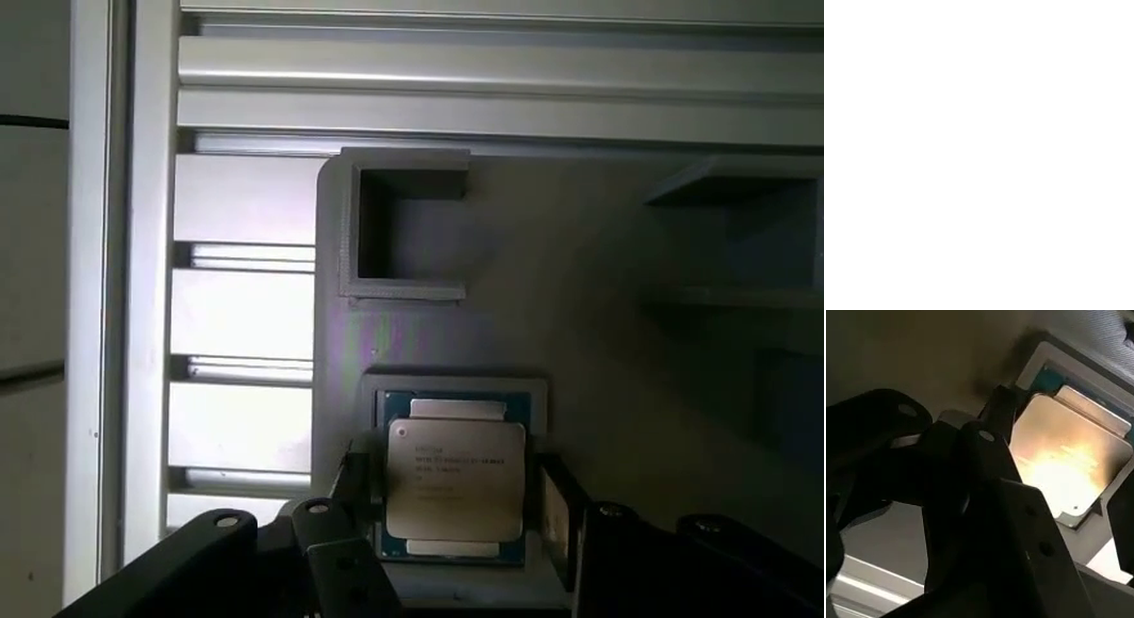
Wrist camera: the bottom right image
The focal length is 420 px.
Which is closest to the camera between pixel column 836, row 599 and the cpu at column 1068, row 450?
cpu at column 1068, row 450

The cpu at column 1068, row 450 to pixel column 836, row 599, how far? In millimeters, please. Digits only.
156

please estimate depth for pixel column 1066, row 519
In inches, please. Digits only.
6.5

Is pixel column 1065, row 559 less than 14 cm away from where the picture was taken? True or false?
true

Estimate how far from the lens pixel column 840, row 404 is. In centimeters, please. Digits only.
10.4

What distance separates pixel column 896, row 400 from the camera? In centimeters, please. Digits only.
11.3

